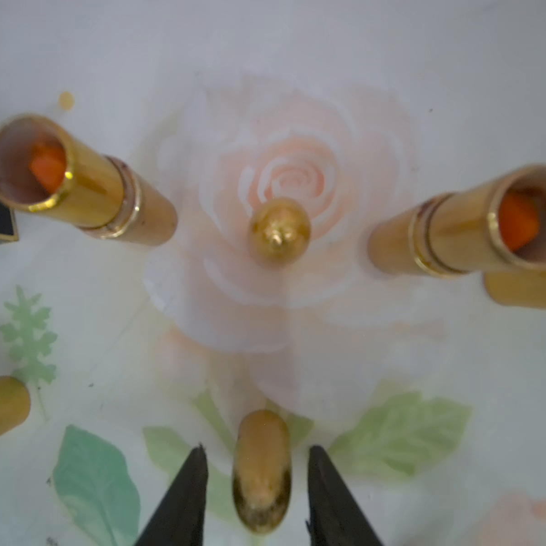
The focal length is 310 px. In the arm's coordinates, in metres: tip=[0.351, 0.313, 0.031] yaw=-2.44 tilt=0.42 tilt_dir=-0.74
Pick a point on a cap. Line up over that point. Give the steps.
Cap: pixel (261, 471)
Spot straight below the gripper: (258, 460)
Offset right in the picture ≈ 0.002 m
Offset up in the picture ≈ 0.002 m
Picture right, in the arm's axes = (cos(yaw), sin(yaw)) = (cos(-2.44), sin(-2.44)) = (-0.764, -0.645)
Picture up, in the arm's axes = (-sin(yaw), cos(yaw)) = (0.645, -0.764)
Move = offset right · picture right + offset up · picture up = 0.002 · (-0.764, -0.645) + 0.002 · (0.645, -0.764) = (0.000, -0.003) m
Goal = tip + move = (0.351, 0.313) + (0.000, -0.003) = (0.351, 0.310) m
Distance to move = √(0.000² + (-0.003)²) = 0.003 m
Lined up to begin with (within 0.02 m)? 0.003 < 0.02, so yes
